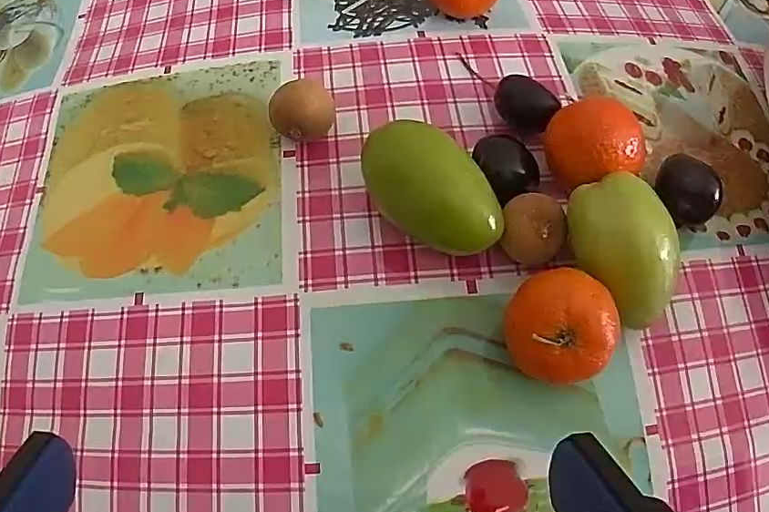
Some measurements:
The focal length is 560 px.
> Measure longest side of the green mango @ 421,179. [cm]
5.6 cm
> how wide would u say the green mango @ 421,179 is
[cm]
3.5 cm
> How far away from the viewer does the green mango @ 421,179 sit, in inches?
7.0 in
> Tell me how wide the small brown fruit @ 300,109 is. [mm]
26 mm
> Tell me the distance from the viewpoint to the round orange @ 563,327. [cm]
15.5 cm
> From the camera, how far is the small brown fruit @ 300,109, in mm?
210 mm
